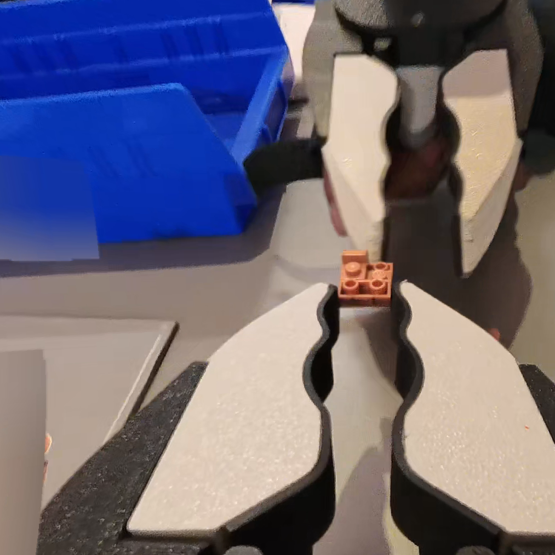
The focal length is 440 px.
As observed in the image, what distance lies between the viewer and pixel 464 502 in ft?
0.191

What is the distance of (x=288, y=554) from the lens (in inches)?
2.75

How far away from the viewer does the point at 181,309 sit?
0.279 metres

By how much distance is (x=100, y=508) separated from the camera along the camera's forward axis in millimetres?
68

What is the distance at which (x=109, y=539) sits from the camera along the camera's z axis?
6.3 centimetres

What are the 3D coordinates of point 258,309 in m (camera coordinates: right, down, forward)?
(-0.008, 0.021, 0.263)

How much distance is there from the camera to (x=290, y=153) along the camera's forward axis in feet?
0.819

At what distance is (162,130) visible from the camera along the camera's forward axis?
0.860 feet

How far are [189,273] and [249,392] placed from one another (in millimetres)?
221

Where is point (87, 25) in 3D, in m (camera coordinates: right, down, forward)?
(-0.151, -0.208, 0.443)

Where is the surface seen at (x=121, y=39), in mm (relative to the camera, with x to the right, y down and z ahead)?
(-125, -199, 441)

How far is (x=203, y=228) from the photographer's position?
0.319m

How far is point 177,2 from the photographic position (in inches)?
16.26
